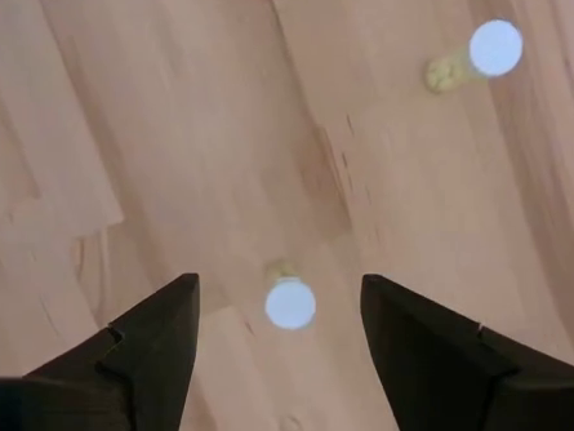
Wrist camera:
range to the spot at (43, 341):
27.4 centimetres
the spot at (276, 279) depth estimate:
28.2 centimetres
direct distance the spot at (35, 352)–the spot at (43, 341):
1.1 centimetres
measured depth of the spot at (194, 88):
26.4 centimetres
camera depth of the spot at (164, 141):
26.7 centimetres
lens-to-spot at (333, 241) distance:
28.2 centimetres
the spot at (221, 383) camera depth:
28.7 centimetres
distance camera to the spot at (35, 352):
27.4 centimetres
